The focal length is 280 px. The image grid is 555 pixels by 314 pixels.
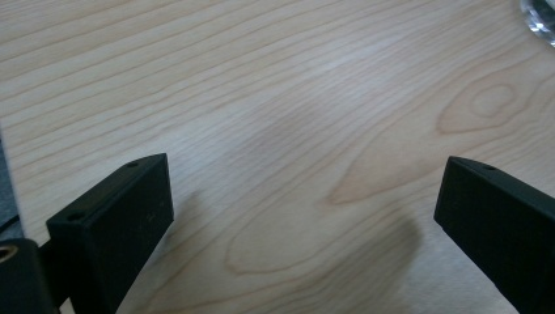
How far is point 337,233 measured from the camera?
101 millimetres

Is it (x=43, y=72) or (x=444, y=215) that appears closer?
(x=444, y=215)

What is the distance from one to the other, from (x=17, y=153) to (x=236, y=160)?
0.08m

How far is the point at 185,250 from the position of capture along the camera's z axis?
97mm

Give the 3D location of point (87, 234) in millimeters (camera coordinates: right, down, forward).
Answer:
(-37, 15, 55)

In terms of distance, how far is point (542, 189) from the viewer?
110 millimetres

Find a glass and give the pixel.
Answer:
[539,16]

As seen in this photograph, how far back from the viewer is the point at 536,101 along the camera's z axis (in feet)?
0.41

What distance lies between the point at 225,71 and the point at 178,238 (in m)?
0.07

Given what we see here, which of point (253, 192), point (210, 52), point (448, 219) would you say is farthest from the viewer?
point (210, 52)

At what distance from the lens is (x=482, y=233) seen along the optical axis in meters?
0.07

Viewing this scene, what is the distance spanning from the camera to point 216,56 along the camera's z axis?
128mm

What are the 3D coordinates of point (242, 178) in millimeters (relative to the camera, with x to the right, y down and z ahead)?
(-13, 8, 108)

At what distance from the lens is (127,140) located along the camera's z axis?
11.2 cm

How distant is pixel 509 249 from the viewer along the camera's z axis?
67mm

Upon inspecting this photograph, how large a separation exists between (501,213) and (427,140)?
5.2cm

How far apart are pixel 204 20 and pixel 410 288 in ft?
0.47

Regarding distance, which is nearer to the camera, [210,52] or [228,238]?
[228,238]
